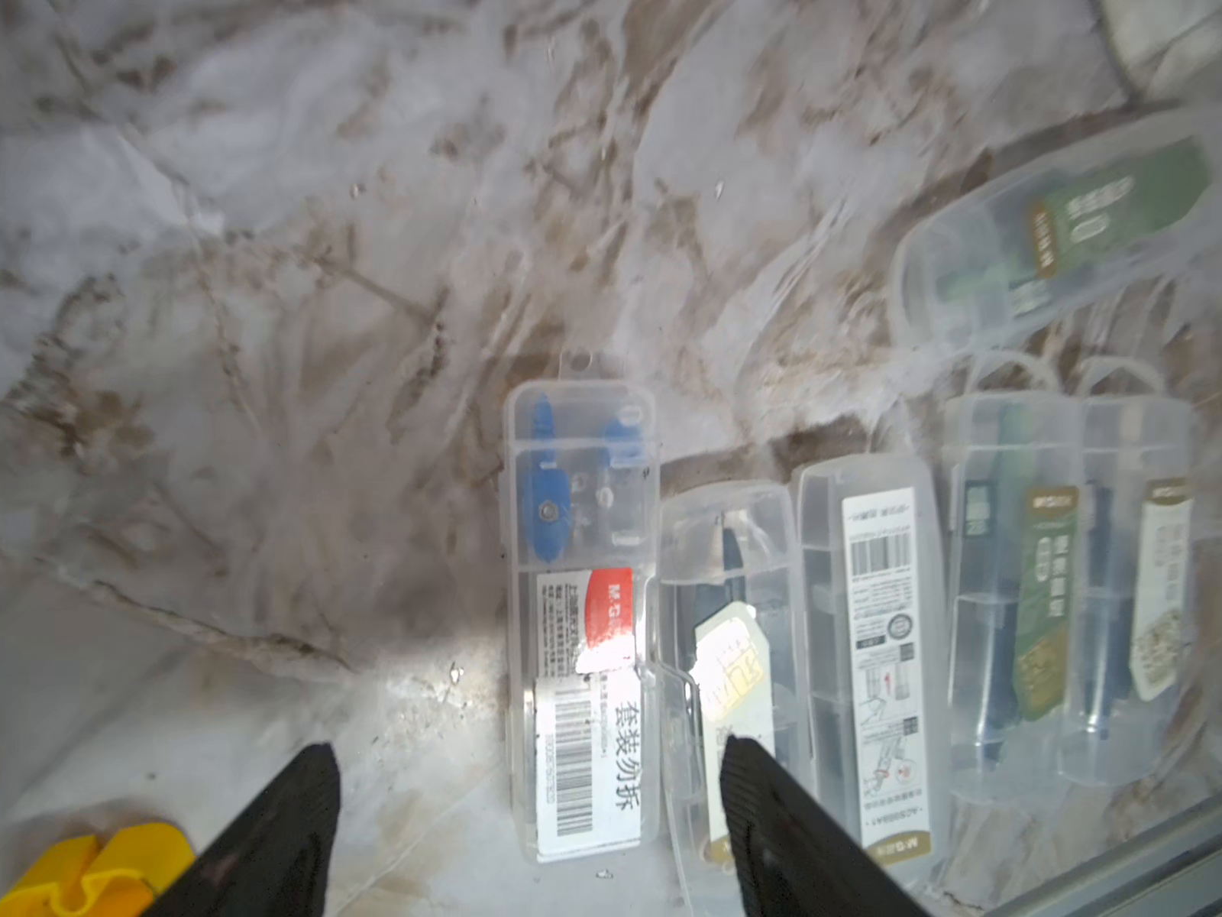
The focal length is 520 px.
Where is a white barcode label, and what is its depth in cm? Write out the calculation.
Pixel: (586, 708)
Opposite edges: (586, 675), (594, 852)
Size in pixels = √((594 − 586)² + (852 − 675)²) = 177 px
Actual size ≈ 4.9 cm
Depth = focal length × actual size ÷ size in pixels = 520 × 4.9 ÷ 177 = 14.4 cm
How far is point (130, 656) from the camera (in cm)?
13.4
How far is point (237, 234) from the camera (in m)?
0.13
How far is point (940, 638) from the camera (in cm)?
16.7
